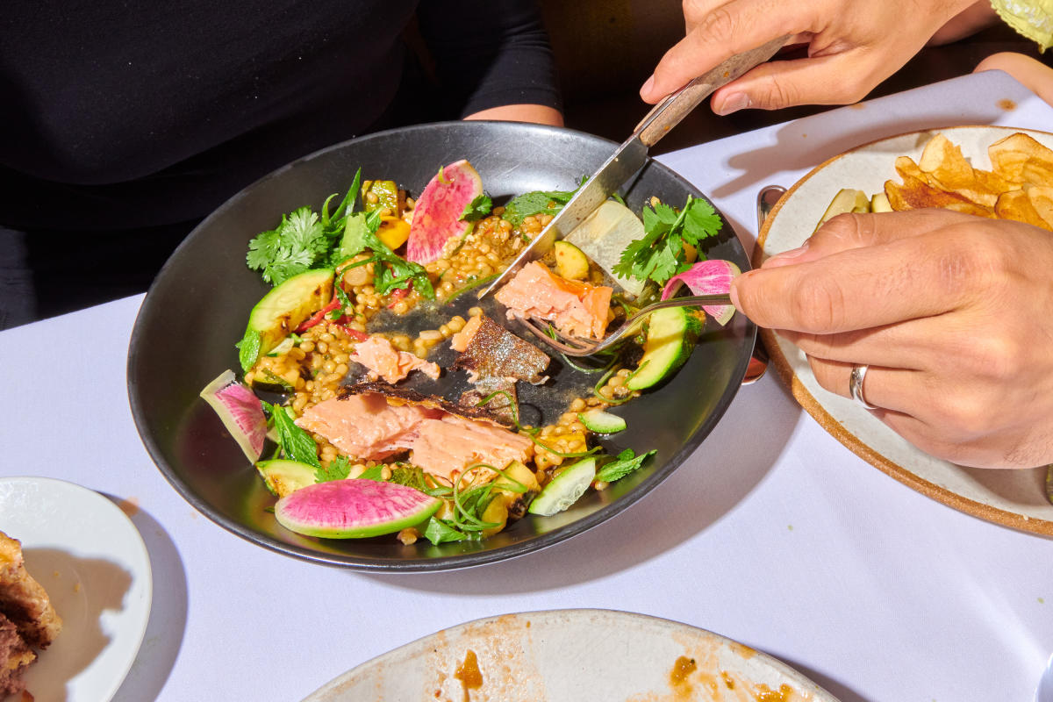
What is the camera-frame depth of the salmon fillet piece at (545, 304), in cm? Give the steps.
Opposite edges: (503, 286), (611, 319)
Real size across the line of sight ≈ 5.7 cm
Apparent size = √((611 - 503)² + (319 - 286)²) = 113 px
Focal length ≈ 1170 px
Depth = focal length × real size / apparent size = 1170 × 5.7 / 113 = 59.0 cm
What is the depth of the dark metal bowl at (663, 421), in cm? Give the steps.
Opposite edges: (130, 343), (755, 343)
Real size across the line of sight ≈ 30.1 cm
Apparent size = 755 - 130 = 625 px
Depth = focal length × real size / apparent size = 1170 × 30.1 / 625 = 56.3 cm
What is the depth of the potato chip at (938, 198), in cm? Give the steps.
Opposite edges: (889, 202), (992, 209)
Real size across the line of sight ≈ 5.1 cm
Apparent size = √((992 - 889)² + (209 - 202)²) = 103 px
Depth = focal length × real size / apparent size = 1170 × 5.1 / 103 = 57.9 cm
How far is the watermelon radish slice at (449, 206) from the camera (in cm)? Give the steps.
Opposite edges: (466, 160), (421, 265)
Real size across the line of sight ≈ 6.1 cm
Apparent size = √((466 - 421)² + (265 - 160)²) = 114 px
Depth = focal length × real size / apparent size = 1170 × 6.1 / 114 = 62.6 cm
